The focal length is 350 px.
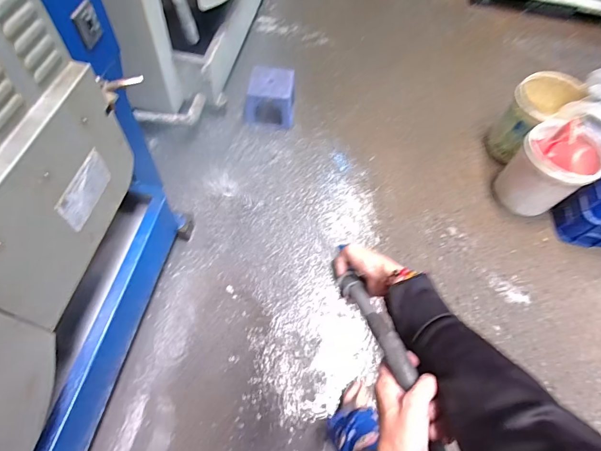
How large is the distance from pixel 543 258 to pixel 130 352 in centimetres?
177.9

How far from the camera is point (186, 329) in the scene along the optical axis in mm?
1353

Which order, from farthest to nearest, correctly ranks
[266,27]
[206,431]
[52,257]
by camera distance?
[266,27], [206,431], [52,257]

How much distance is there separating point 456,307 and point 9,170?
1532 millimetres

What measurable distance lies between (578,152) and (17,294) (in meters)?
1.933

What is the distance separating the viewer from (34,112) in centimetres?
72.3

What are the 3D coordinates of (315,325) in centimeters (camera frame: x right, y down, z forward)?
(5.7, 39.7, 140.4)

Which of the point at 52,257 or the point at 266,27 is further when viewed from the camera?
the point at 266,27

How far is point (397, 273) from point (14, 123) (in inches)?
31.24

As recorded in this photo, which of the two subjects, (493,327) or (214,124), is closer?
(493,327)

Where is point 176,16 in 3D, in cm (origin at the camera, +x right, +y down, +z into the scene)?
(-53.5, -89.7, 149.7)

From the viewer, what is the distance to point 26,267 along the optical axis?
0.737m

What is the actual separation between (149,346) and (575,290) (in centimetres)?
174.9

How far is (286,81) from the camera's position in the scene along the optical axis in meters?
1.795

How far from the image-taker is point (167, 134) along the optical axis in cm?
179.9

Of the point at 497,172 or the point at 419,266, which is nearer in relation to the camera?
the point at 419,266

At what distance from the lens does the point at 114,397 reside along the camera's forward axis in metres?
1.179

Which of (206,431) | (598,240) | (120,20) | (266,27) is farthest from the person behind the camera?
(266,27)

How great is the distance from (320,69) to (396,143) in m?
0.649

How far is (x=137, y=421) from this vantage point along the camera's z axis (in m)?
1.187

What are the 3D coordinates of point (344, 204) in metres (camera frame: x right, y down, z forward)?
(0.207, -0.101, 1.682)

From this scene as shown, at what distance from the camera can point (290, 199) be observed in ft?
5.514

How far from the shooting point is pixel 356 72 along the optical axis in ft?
6.854
